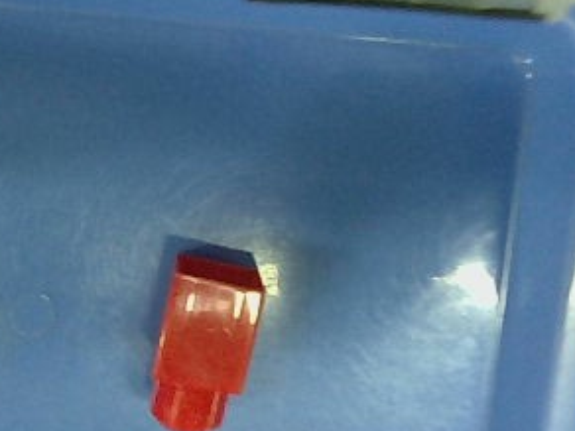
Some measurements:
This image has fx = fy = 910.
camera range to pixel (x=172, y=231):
0.340 m
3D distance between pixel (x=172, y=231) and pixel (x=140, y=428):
0.079 m
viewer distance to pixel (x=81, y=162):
0.332 m
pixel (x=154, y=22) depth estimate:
0.324 m
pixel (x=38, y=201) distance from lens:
0.334 m
